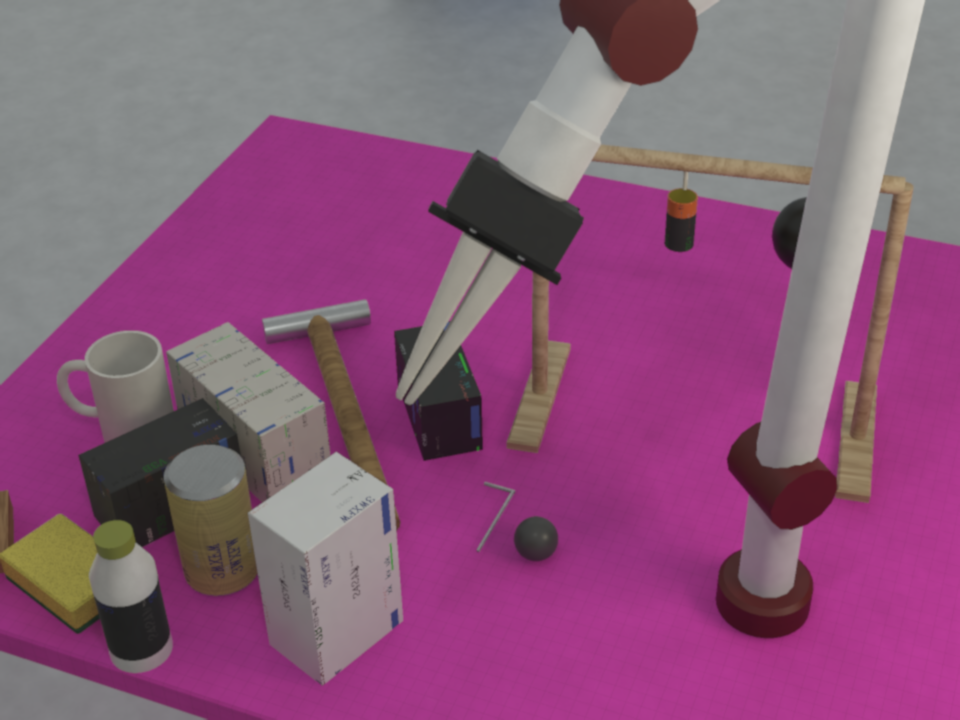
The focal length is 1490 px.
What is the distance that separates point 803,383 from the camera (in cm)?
107.8

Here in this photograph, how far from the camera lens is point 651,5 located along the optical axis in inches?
33.73

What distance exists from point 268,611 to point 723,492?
43.3cm

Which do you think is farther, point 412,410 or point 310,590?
point 412,410

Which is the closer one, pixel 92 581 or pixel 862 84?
pixel 862 84

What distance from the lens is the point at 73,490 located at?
1383mm

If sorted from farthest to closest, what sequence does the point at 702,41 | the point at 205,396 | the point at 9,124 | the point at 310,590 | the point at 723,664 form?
the point at 702,41 → the point at 9,124 → the point at 205,396 → the point at 723,664 → the point at 310,590

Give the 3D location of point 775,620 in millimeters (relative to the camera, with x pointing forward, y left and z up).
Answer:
(1210, -240, -212)

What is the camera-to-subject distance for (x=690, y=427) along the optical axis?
143.4 cm

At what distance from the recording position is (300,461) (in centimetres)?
134.8

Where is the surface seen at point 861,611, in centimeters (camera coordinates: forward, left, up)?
(125.0, -32.0, -21.1)

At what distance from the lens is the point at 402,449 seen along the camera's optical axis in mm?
1418

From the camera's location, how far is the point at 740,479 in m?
1.165

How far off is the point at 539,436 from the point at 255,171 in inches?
23.68

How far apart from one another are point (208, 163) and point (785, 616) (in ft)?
8.266

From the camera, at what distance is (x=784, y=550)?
3.882 feet

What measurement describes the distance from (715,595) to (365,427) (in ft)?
1.207
